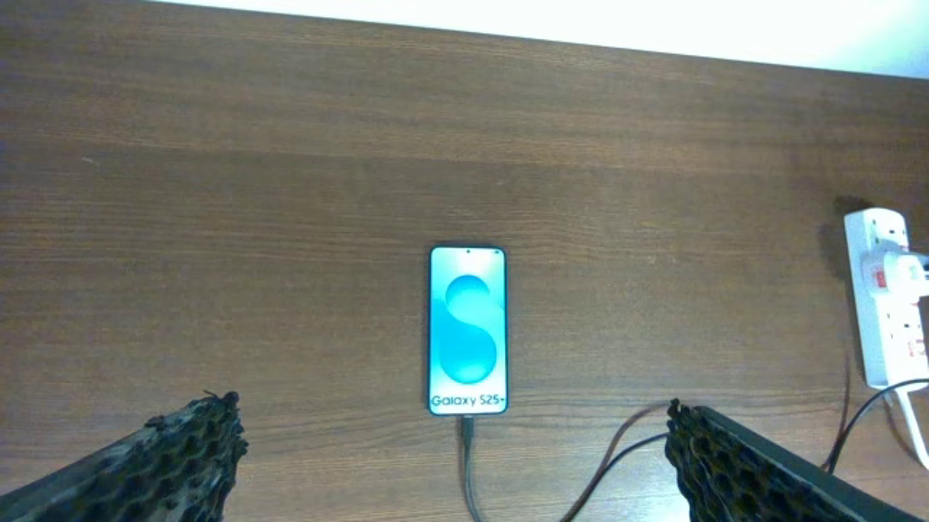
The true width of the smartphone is 2.8 inches.
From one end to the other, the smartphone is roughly 6.2 inches.
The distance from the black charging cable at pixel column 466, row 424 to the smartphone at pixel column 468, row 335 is 3.2 inches.
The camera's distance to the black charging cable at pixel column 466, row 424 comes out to 17.3 inches.
